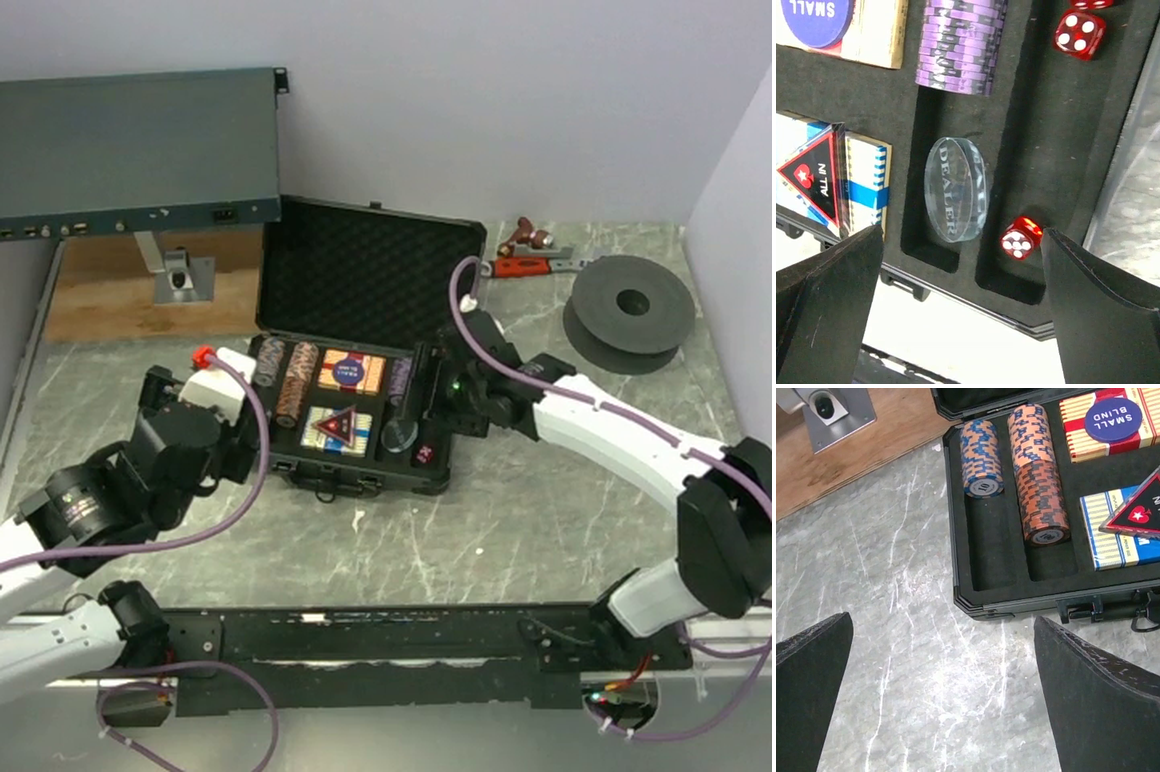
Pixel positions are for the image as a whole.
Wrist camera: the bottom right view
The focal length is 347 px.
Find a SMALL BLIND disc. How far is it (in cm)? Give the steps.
Pixel: (1114, 417)
Opposite edges: (1086, 429), (1140, 410)
Apparent span = √((1140 − 1086)² + (429 − 410)²) = 57 px
True span ≈ 4.8 cm
Depth = focal length × true span / apparent span = 347 × 4.8 / 57 = 29.2 cm
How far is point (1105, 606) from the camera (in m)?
0.305
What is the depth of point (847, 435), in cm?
46.4
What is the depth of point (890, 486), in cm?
44.1
